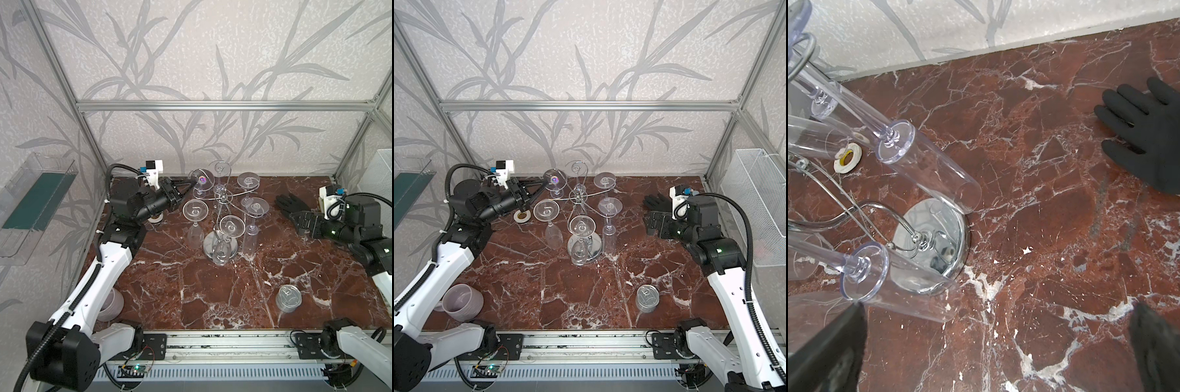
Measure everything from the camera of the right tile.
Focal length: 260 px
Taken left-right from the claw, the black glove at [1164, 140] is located 8.8 inches to the right.
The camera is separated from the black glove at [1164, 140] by 13.4 inches.
